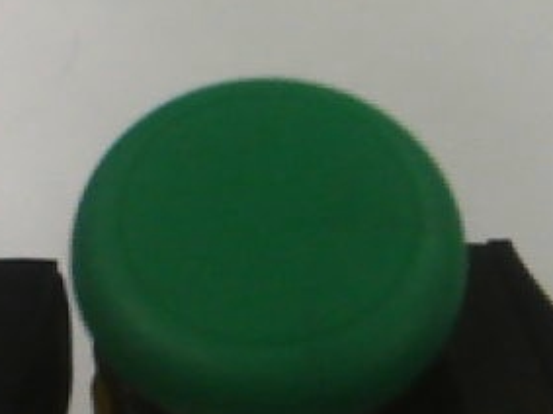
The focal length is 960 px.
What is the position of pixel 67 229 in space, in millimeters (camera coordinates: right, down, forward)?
(-38, 4, 175)

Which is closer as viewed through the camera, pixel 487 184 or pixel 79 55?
pixel 487 184

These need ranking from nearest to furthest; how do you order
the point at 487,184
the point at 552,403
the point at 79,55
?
the point at 552,403
the point at 487,184
the point at 79,55

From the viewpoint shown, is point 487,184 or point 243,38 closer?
point 487,184

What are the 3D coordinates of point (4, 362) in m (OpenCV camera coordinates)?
(-0.026, 0.015, 0.094)

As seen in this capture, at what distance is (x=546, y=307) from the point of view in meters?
0.10

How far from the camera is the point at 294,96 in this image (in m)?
0.10

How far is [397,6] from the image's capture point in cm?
21.8

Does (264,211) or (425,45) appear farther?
(425,45)

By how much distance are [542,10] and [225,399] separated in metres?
0.16

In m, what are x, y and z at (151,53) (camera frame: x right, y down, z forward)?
(-0.027, -0.033, 0.206)

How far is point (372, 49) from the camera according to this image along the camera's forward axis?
20.8cm

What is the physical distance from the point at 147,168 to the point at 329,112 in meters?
0.02

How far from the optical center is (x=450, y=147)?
19.0cm

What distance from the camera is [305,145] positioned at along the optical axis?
0.10 metres

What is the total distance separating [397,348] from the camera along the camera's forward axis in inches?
3.40

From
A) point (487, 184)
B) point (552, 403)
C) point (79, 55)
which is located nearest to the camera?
point (552, 403)

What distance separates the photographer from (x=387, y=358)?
8.6 centimetres

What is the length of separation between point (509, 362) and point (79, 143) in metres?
0.11

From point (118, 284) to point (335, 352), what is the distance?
21 millimetres

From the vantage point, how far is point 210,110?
0.331ft
